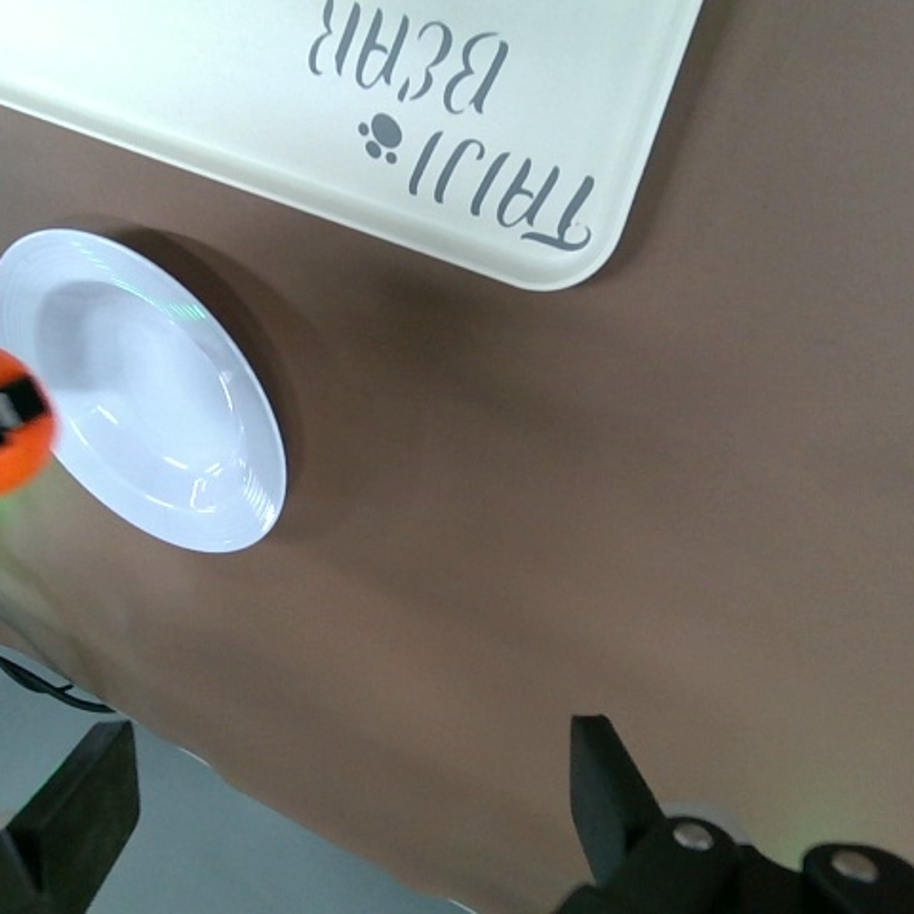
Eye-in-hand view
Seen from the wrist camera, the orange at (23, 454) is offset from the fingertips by 16.4 centimeters to the left.
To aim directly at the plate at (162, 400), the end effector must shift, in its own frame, up.
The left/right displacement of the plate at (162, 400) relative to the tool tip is 13.9 centimeters to the left.
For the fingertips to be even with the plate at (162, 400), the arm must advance 31.3 centimeters.
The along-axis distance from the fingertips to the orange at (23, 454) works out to 18.5 centimeters.
